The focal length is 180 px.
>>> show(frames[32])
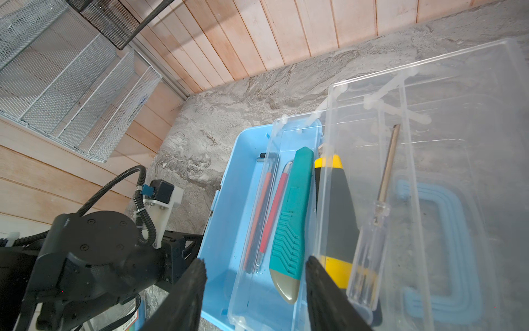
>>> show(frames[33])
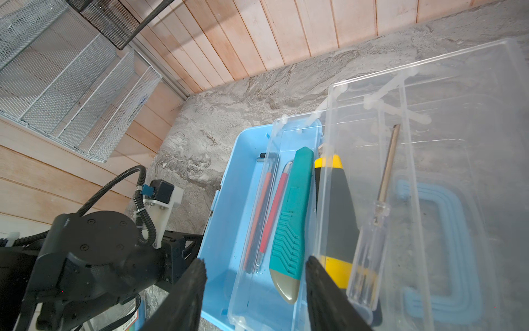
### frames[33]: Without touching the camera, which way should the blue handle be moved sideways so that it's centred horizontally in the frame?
left

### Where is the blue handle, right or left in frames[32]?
right

